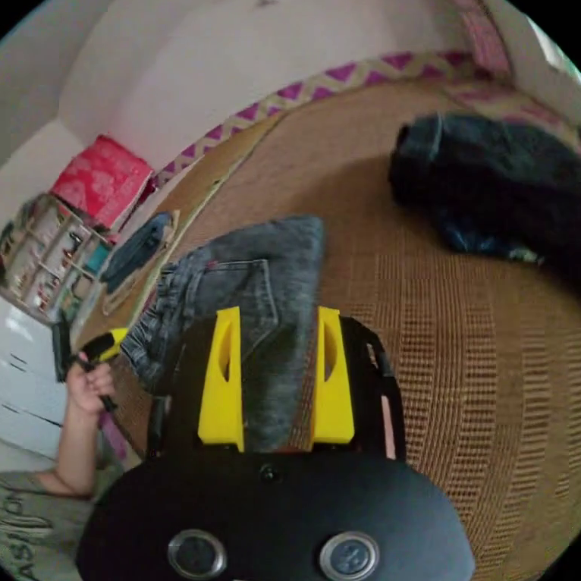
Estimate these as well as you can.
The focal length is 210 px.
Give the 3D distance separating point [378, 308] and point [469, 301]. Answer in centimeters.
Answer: 12.9 cm or so.
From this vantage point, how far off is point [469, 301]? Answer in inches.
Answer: 8.9 in or so.
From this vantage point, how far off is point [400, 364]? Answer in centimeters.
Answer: Its depth is about 23.4 cm.
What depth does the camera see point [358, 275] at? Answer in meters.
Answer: About 0.335 m.
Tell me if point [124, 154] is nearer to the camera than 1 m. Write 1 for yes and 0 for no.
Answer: 0
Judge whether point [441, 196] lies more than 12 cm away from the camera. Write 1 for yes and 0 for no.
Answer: 1
